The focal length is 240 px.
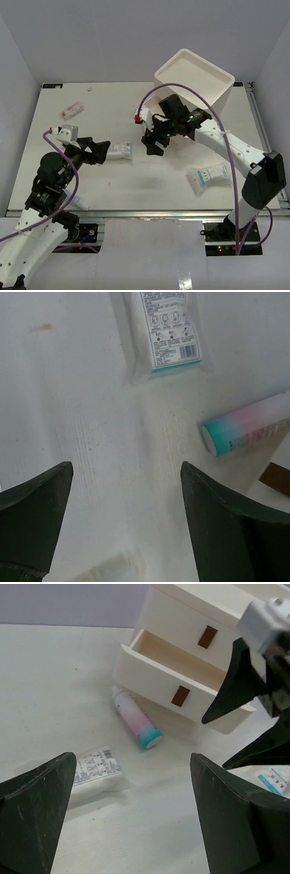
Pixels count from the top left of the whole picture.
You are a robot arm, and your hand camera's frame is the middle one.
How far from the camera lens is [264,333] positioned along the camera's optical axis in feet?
0.972

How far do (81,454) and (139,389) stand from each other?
0.114m

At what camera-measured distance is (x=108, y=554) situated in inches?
12.88

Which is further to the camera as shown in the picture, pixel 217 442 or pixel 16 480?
pixel 16 480

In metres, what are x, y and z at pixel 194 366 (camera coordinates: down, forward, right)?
(-0.089, 0.300, 0.062)

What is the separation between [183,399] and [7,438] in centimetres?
23.8

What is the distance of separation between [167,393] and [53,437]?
0.520 feet

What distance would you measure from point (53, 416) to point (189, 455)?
0.185 m

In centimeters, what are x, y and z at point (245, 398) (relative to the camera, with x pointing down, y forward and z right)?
(-4.9, 30.5, 12.7)

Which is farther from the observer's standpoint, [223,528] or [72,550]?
[72,550]

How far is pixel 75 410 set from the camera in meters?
0.305

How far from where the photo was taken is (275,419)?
0.868 feet

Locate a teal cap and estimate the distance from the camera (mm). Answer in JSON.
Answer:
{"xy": [222, 434], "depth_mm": 267}

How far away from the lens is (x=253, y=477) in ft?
1.036

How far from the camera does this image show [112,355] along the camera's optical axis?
0.298 meters

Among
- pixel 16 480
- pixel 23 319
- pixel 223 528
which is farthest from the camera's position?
pixel 16 480

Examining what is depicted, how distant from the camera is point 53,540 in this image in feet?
0.381

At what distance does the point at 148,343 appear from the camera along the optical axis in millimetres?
253
